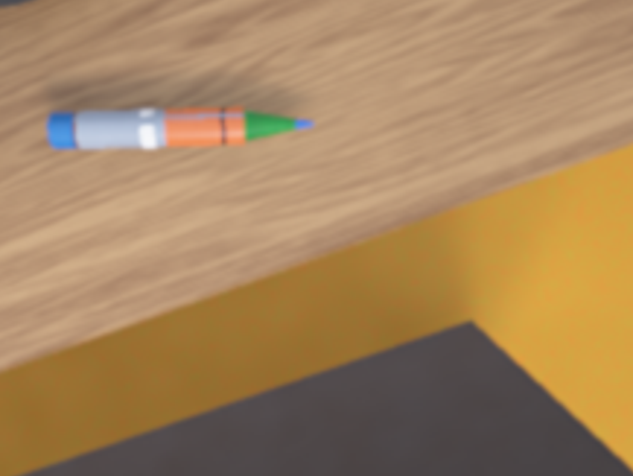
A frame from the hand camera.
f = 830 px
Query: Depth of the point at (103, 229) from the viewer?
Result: 37.5 centimeters
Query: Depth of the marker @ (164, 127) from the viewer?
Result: 35.6 centimeters
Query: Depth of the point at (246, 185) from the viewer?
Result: 37.6 centimeters
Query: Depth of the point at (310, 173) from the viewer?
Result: 37.7 centimeters
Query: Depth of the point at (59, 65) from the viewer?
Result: 36.6 centimeters
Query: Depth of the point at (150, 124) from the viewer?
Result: 35.6 centimeters
